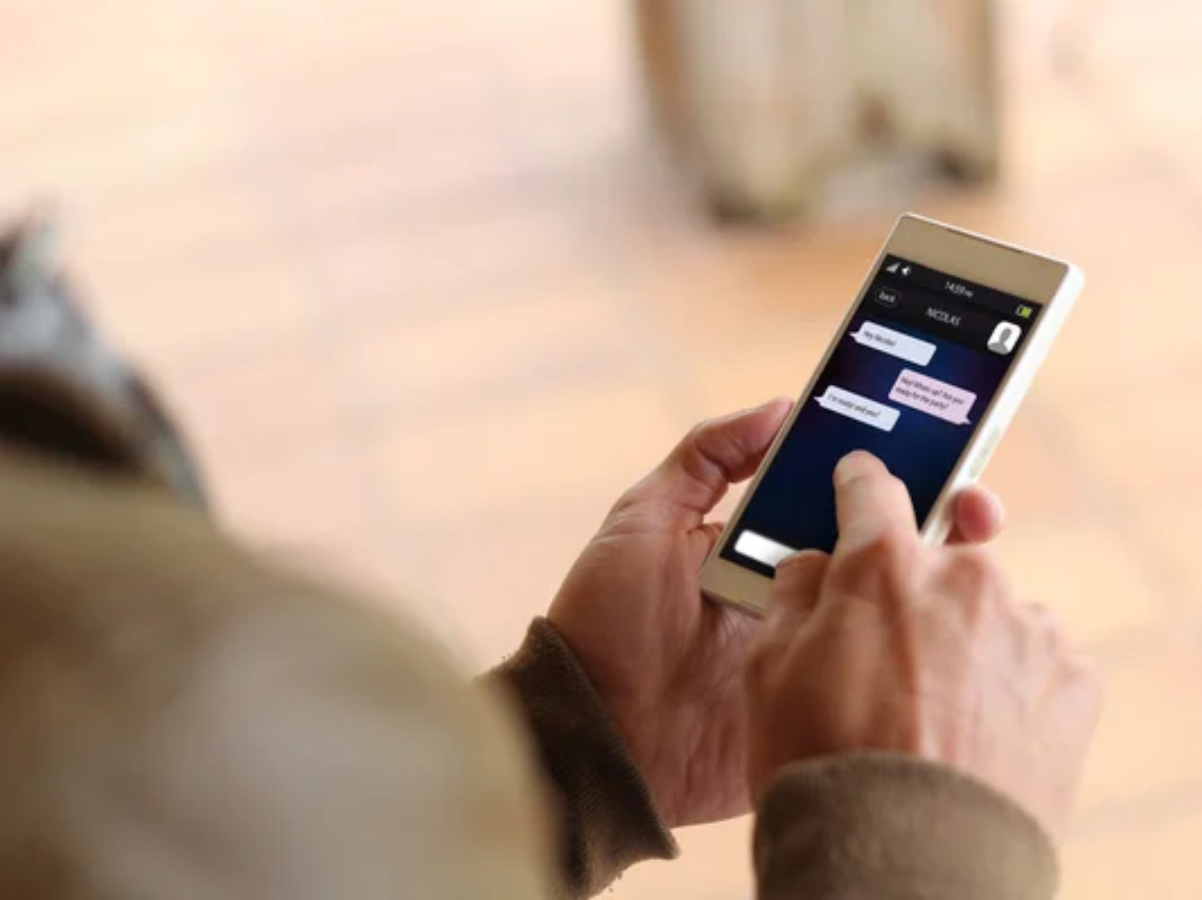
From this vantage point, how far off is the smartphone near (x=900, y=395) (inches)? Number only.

28.7

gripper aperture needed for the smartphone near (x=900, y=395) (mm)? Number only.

55

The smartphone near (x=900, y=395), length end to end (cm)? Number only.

13.0

